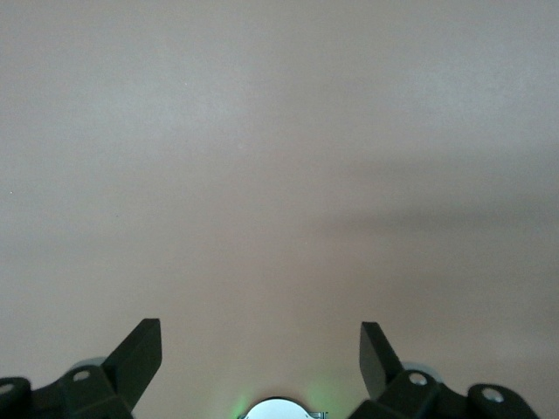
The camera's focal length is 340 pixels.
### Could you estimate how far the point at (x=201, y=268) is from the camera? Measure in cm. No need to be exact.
Approximately 64 cm

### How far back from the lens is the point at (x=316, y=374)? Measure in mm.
Approximately 683 mm

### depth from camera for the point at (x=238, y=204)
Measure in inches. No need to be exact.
Approximately 24 in

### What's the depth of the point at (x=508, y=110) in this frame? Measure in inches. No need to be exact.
Approximately 22 in

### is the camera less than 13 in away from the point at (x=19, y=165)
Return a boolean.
False

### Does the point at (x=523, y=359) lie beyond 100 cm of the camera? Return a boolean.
False

